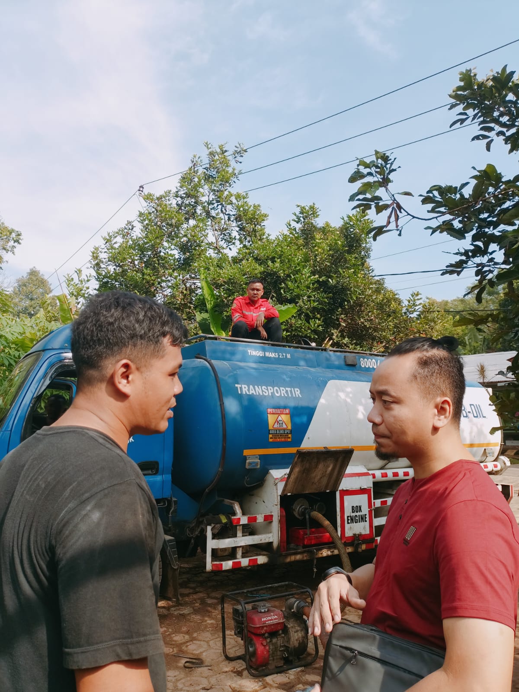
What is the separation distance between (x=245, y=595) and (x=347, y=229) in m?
10.9

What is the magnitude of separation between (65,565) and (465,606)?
34.6 inches

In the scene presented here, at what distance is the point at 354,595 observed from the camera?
1.72 m

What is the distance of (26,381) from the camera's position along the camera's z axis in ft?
16.4

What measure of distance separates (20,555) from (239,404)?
478cm

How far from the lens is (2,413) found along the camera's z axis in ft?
16.2

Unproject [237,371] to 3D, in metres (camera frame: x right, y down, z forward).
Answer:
(-0.25, 0.29, 6.11)

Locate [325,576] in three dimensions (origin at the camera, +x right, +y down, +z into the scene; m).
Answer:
(0.23, 0.80, 1.88)

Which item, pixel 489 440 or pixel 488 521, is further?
pixel 489 440

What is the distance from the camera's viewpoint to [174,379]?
59.7 inches

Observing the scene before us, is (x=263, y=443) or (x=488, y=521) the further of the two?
(x=263, y=443)

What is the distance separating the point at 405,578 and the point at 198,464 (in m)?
4.53

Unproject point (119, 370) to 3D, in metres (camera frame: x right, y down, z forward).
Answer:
(-0.36, 0.06, 1.39)

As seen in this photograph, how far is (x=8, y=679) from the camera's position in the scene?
114cm

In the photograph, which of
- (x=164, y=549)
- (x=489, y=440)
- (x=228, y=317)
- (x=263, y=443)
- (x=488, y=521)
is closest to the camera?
(x=488, y=521)

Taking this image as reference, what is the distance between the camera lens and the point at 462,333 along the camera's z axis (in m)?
29.1

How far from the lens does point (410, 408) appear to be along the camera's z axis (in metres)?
1.72

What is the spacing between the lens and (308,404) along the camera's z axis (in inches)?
254

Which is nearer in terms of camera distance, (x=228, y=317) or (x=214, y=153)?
(x=228, y=317)

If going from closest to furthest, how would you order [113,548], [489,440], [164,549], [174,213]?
[113,548]
[164,549]
[489,440]
[174,213]

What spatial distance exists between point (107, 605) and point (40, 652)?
0.71 ft

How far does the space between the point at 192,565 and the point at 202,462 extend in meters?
2.61

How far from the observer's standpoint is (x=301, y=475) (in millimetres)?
6074
